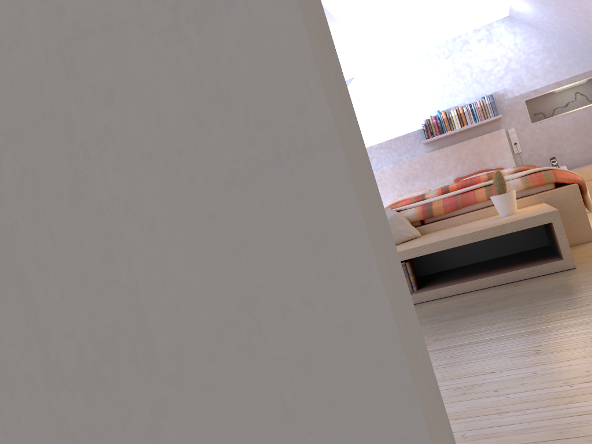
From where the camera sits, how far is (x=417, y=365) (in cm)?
96

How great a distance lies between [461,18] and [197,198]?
592cm

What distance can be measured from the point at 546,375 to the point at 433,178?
194 inches

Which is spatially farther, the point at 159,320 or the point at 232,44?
the point at 159,320

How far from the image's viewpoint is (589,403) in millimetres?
1215

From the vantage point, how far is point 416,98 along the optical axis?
6264mm

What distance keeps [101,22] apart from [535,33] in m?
5.90

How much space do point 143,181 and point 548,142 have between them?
5.80 meters

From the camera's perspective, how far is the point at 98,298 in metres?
1.11

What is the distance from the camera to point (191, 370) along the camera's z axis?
1042mm

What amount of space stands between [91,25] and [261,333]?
71 cm

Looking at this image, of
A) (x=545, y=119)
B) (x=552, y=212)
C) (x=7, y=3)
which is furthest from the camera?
(x=545, y=119)

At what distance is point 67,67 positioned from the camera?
3.54ft

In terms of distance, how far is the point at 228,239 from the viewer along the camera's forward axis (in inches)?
38.9

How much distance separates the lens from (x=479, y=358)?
5.64 feet

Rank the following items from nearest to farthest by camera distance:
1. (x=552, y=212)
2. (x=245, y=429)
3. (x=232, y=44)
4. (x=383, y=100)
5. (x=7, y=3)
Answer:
(x=232, y=44)
(x=245, y=429)
(x=7, y=3)
(x=552, y=212)
(x=383, y=100)

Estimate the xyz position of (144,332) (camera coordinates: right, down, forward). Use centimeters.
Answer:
(-32, 23, 107)

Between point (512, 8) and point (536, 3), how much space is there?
506mm

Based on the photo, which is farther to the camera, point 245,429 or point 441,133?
point 441,133

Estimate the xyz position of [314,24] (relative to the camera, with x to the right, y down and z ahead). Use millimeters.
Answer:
(36, -376, 976)

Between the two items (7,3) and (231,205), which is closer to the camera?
(231,205)

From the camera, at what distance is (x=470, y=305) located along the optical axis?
2.45 m

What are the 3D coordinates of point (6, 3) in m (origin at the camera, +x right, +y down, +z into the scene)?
(-0.63, -0.48, 1.12)
